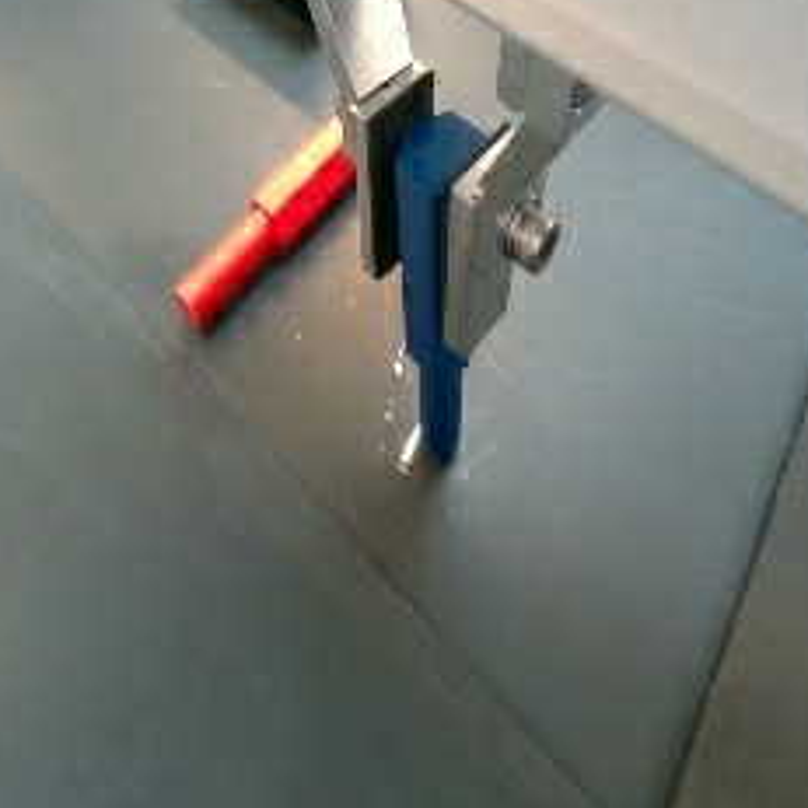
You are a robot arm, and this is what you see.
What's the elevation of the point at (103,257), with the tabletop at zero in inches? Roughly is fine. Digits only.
0
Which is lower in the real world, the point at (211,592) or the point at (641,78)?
point at (211,592)
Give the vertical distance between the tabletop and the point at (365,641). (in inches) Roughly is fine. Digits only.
1
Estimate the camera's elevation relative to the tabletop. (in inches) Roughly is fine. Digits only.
8
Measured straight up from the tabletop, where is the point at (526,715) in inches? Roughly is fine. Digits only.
0
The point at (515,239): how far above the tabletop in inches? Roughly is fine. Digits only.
4
